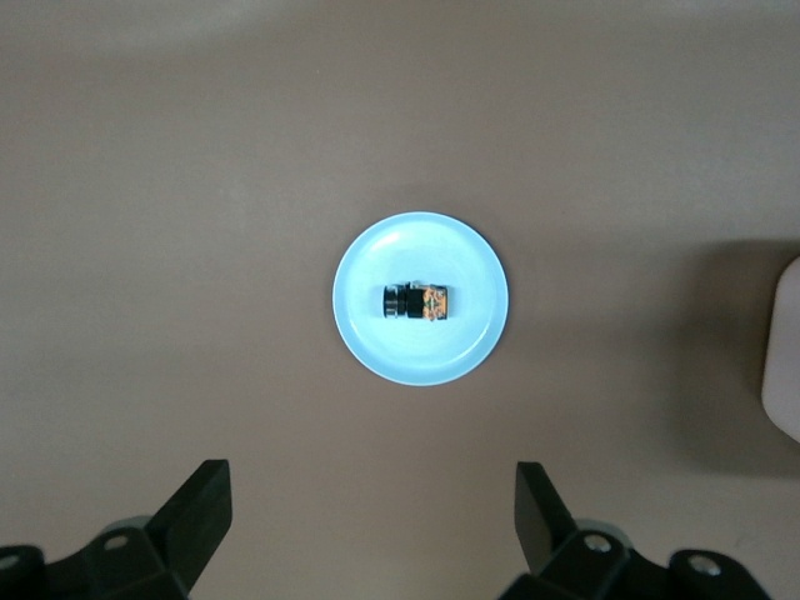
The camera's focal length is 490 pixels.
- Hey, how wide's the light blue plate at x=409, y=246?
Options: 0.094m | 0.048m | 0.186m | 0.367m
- 0.186m
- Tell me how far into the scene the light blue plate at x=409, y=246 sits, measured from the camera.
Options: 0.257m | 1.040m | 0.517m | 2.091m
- 0.517m
